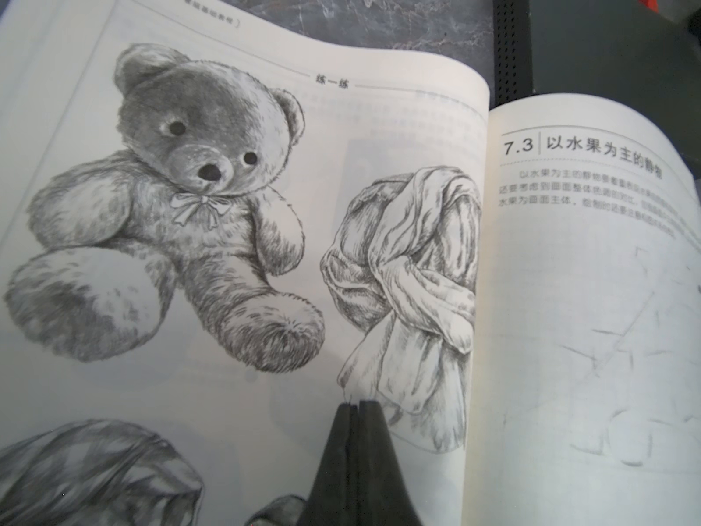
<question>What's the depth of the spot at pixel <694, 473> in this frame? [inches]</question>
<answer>About 4.1 in from the camera.</answer>
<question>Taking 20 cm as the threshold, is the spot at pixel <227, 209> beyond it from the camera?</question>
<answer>no</answer>
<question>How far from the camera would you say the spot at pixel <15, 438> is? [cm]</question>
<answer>That's 8.3 cm.</answer>
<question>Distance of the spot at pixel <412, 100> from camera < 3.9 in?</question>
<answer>no</answer>
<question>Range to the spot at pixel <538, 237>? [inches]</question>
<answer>The spot at pixel <538, 237> sits about 4.8 in away.</answer>
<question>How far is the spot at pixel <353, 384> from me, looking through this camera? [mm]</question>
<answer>I'd say 103 mm.</answer>
